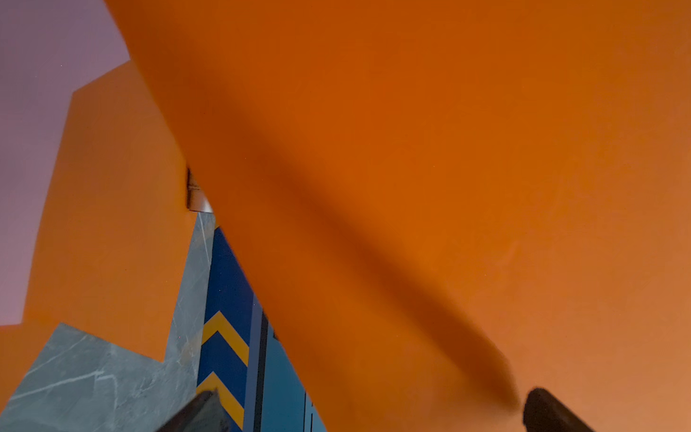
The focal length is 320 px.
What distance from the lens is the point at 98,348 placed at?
0.215 metres

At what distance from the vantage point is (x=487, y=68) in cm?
8.4

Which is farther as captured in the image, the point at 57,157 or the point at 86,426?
the point at 86,426

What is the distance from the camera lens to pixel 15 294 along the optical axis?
0.155 meters

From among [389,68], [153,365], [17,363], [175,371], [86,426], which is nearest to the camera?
[389,68]

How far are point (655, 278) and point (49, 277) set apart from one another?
26.2 centimetres

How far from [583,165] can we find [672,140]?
31 mm

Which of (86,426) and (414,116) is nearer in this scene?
(414,116)

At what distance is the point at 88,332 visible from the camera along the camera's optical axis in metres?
0.205

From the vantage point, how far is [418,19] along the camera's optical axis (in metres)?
0.082

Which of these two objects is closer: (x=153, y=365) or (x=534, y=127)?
(x=534, y=127)

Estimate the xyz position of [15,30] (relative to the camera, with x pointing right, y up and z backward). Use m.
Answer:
(-0.137, 0.073, -0.150)

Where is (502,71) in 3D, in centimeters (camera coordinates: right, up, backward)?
(4.3, 3.7, -8.4)

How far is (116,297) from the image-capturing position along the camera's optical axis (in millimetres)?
233

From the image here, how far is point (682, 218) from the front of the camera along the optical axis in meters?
0.092

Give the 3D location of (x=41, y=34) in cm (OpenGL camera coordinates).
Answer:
(-13.8, 7.8, -16.3)

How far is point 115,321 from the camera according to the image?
0.232 metres

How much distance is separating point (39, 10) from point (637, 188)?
25.2 centimetres

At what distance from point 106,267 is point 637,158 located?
27.8 centimetres

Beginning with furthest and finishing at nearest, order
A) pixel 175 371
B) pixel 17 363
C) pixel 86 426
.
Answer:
pixel 175 371
pixel 86 426
pixel 17 363

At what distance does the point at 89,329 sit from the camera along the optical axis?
205 millimetres

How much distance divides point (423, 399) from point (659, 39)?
0.404 ft

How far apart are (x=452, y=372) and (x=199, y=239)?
0.366 meters
